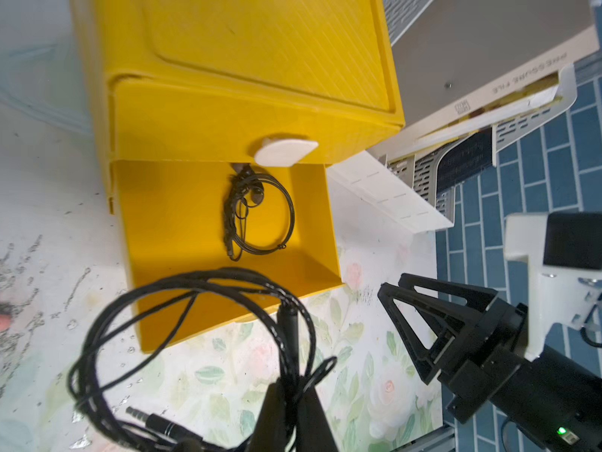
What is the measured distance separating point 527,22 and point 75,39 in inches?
18.20

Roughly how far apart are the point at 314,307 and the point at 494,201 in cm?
54.7

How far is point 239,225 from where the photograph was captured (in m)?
0.252

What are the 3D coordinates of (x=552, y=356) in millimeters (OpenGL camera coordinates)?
(170, -82, -174)

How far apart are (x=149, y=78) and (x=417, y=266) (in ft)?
2.104

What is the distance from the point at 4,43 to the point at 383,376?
26.13 inches

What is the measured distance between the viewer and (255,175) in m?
0.257

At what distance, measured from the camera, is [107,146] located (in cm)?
13.3

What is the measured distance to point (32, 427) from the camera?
0.643 feet

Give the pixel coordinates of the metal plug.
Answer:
(156, 420)

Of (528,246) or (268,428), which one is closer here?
(268,428)

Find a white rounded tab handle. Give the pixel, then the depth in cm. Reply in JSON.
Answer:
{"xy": [284, 150], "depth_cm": 16.7}

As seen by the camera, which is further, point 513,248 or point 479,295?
point 479,295

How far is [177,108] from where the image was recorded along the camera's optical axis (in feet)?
0.365

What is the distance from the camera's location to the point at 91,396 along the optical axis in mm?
74

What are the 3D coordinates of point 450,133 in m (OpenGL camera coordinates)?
(0.213, 0.123, -0.382)

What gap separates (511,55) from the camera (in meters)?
0.284

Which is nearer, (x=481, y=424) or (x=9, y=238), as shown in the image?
(x=9, y=238)

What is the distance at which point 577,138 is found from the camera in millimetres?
563
